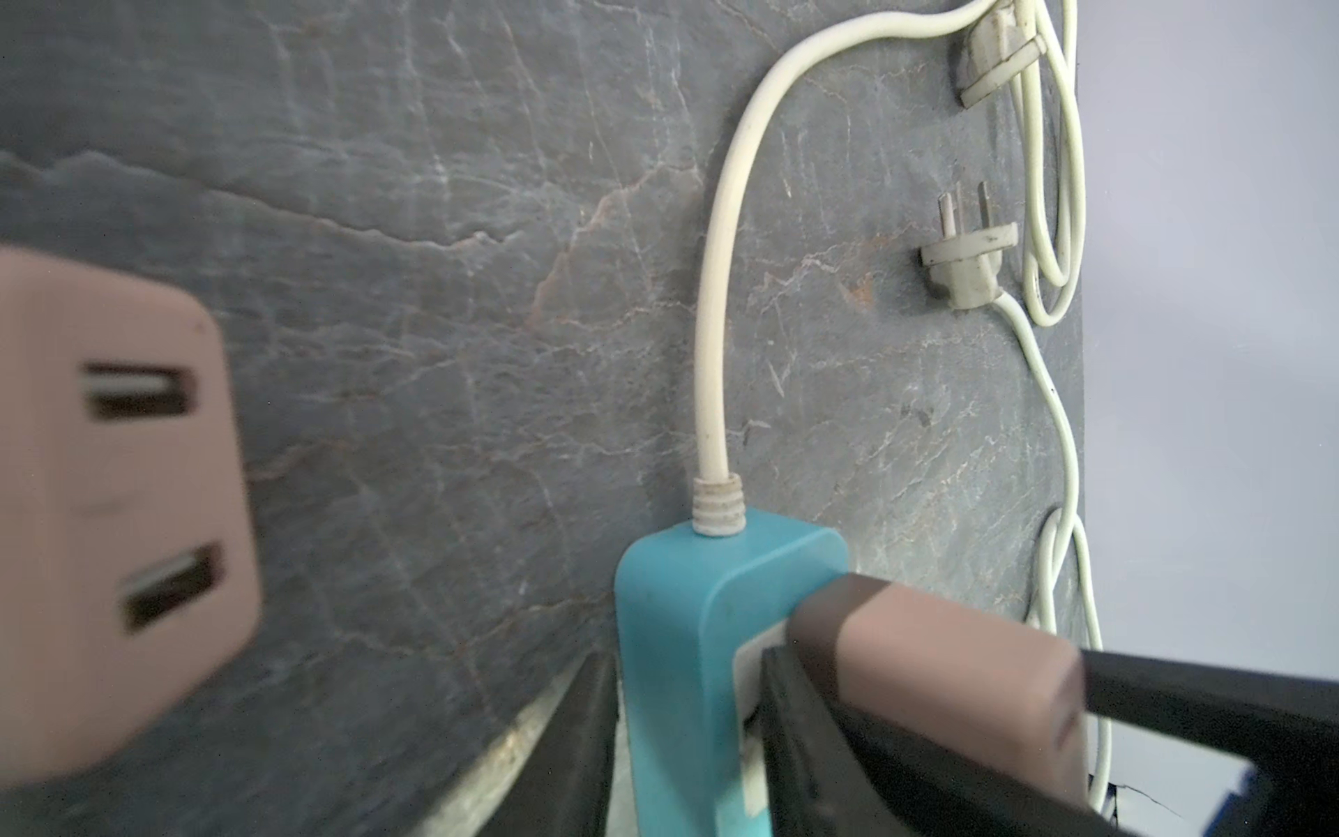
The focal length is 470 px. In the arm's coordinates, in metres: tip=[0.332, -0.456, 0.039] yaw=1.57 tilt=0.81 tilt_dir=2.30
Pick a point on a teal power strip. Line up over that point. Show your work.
Teal power strip: at (699, 591)
Where the gripper would land: (675, 684)
Gap right in the picture ≈ 0.001 m
Gap up in the picture ≈ 0.019 m
Picture right, in the arm's axes = (cos(yaw), sin(yaw)) = (cos(1.57), sin(1.57)) = (0.001, 1.000)
Picture up, in the arm's axes = (-sin(yaw), cos(yaw)) = (-1.000, 0.001)
Move = gap right · picture right + gap up · picture up = 0.001 · (0.001, 1.000) + 0.019 · (-1.000, 0.001) = (-0.019, 0.001) m
Goal = tip + move = (0.332, -0.456) + (-0.019, 0.001) = (0.313, -0.455) m
Length of the move = √((-0.019)² + 0.001²) = 0.019 m
Lined up before the move (within 0.02 m)? 0.019 < 0.02, so yes
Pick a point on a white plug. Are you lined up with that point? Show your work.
White plug: at (1001, 50)
Where the gripper would land: (675, 684)
Gap right in the picture ≈ 0.177 m
Gap up in the picture ≈ 0.202 m
Picture right, in the arm's axes = (cos(yaw), sin(yaw)) = (cos(1.57), sin(1.57)) = (0.001, 1.000)
Picture up, in the arm's axes = (-sin(yaw), cos(yaw)) = (-1.000, 0.001)
Move = gap right · picture right + gap up · picture up = 0.177 · (0.001, 1.000) + 0.202 · (-1.000, 0.001) = (-0.202, 0.177) m
Goal = tip + move = (0.332, -0.456) + (-0.202, 0.177) = (0.130, -0.279) m
Length of the move = √((-0.202)² + 0.177²) = 0.269 m
Lined up (within 0.02 m)? 0.269 ≥ 0.02, so no
